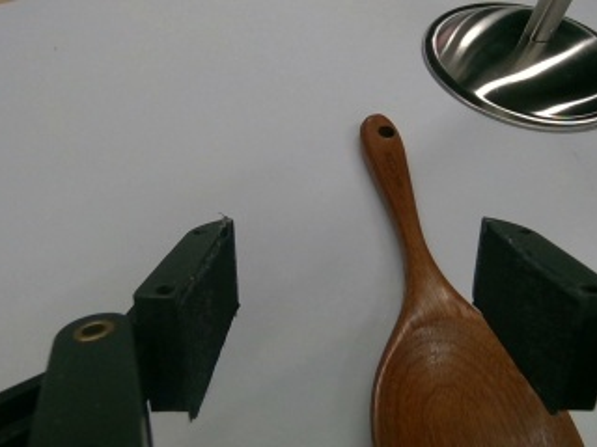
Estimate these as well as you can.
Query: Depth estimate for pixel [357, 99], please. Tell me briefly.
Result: Maybe 0.260 m.
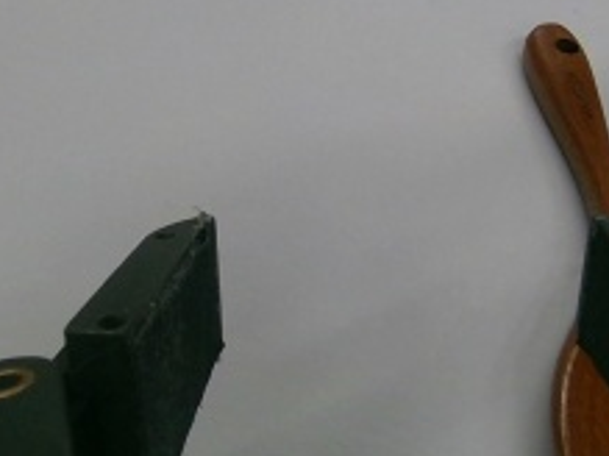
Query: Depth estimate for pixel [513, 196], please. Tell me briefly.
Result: Maybe 0.195 m.
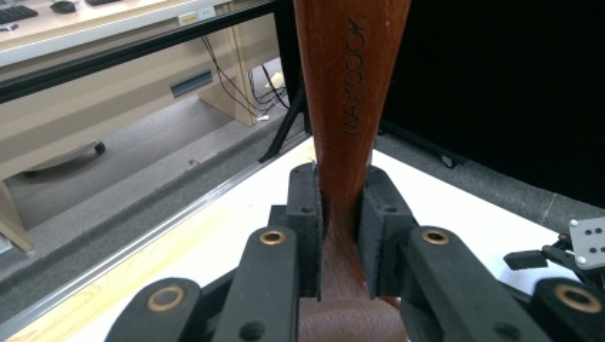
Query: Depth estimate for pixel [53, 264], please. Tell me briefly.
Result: Maybe 1.152 m.
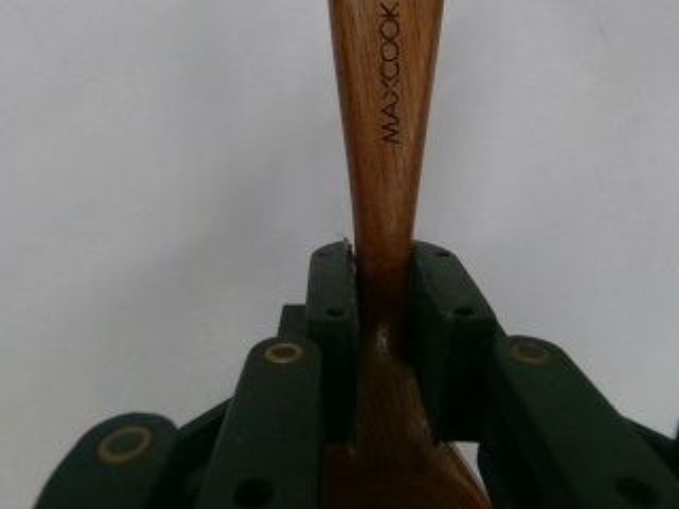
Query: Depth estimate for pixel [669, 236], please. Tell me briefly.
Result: Maybe 0.155 m.
